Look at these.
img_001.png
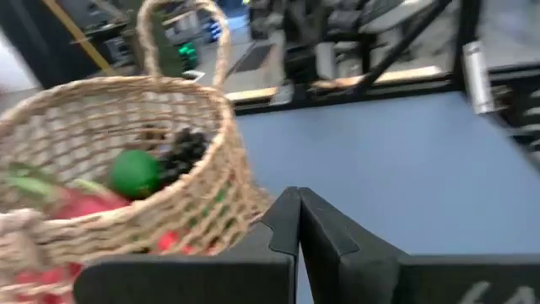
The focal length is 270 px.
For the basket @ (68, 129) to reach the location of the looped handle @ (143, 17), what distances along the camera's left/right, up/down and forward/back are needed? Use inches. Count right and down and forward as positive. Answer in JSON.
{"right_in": 5.2, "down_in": -5.1, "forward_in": -2.2}
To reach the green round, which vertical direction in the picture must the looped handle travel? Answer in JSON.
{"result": "down"}
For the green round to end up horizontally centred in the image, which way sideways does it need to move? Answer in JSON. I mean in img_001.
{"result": "right"}
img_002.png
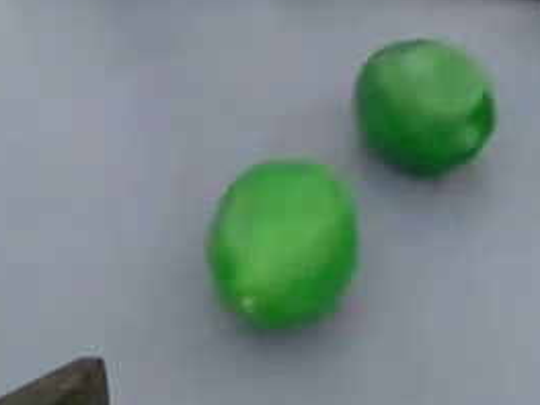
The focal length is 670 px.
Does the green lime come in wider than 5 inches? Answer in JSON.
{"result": false}
